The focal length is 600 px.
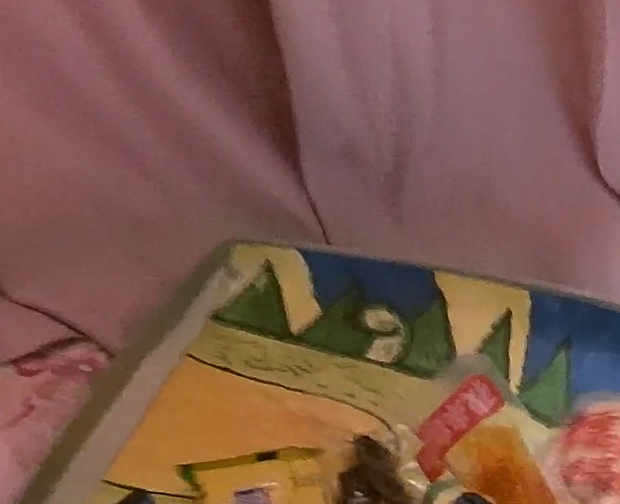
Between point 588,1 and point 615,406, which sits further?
point 588,1

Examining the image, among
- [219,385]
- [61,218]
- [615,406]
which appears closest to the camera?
[615,406]

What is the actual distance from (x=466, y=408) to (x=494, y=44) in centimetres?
29.9

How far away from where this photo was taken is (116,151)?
336 millimetres

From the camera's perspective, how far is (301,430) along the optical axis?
0.845 feet

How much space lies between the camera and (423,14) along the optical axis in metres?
0.383

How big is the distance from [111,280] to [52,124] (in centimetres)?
9.8

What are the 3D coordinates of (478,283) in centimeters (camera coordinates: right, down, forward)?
(9.3, 1.6, 32.4)

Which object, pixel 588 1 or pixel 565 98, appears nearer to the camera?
pixel 588 1

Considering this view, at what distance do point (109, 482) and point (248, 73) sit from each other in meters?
0.255

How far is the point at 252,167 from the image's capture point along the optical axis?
38.5 centimetres

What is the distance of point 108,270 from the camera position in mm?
340

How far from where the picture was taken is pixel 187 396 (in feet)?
0.903

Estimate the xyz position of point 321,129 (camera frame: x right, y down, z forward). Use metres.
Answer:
(0.007, -0.079, 0.384)

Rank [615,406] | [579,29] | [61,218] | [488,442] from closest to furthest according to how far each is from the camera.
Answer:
[488,442], [615,406], [61,218], [579,29]

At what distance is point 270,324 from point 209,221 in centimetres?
9.0

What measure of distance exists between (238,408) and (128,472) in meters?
0.061

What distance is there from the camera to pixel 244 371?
0.294 meters

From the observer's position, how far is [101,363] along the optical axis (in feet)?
0.948

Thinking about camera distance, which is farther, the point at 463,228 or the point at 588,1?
the point at 463,228

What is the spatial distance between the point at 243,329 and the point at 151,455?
98mm

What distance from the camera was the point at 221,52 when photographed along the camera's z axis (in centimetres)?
35.6

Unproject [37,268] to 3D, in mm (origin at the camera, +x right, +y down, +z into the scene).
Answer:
(-157, 5, 324)
